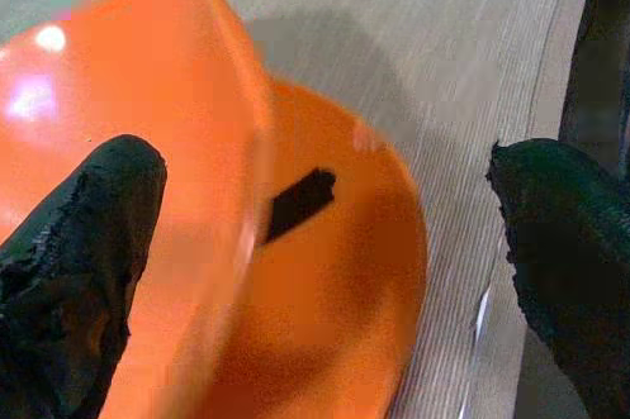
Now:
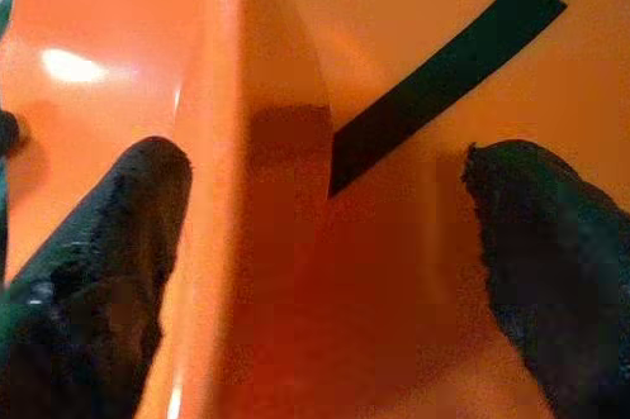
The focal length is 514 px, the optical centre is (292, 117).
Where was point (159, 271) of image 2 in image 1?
on the gripper
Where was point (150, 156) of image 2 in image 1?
on the gripper
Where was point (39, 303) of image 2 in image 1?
on the gripper
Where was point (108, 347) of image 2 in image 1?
on the gripper
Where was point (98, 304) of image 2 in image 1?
on the gripper
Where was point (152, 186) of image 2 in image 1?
on the gripper
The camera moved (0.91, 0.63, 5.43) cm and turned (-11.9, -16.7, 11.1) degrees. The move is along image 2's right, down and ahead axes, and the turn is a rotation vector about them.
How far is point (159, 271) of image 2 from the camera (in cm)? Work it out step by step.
Match in image 1: it moves with the camera, so can't triangulate
Estimated depth ≈ 7.7 cm
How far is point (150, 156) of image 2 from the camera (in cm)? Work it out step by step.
Match in image 1: it moves with the camera, so can't triangulate
Estimated depth ≈ 9.0 cm
